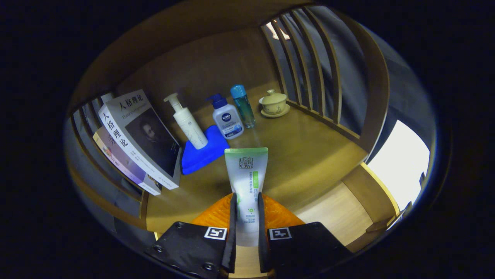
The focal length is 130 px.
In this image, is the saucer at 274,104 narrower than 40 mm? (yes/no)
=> No.
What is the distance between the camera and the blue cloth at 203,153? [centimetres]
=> 28.8 cm.
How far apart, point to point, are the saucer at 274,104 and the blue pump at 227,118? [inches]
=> 5.3 in.
